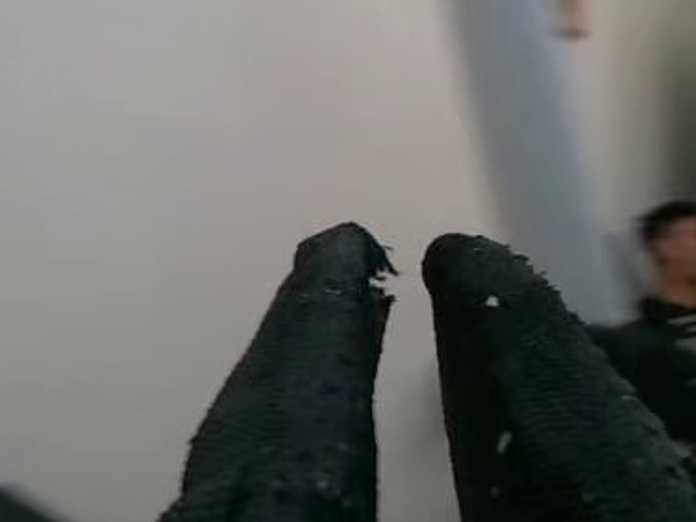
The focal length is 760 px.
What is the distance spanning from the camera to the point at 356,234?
3.85 inches

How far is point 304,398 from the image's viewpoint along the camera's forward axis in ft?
0.22

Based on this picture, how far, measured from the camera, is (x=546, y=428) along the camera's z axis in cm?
6.4

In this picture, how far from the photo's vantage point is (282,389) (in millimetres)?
67

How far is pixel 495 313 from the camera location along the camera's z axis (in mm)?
76

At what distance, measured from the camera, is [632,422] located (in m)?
0.06

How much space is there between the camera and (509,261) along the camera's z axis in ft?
0.28

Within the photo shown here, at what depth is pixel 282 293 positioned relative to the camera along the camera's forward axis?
0.08 m

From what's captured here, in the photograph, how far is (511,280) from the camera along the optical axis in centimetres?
8.0
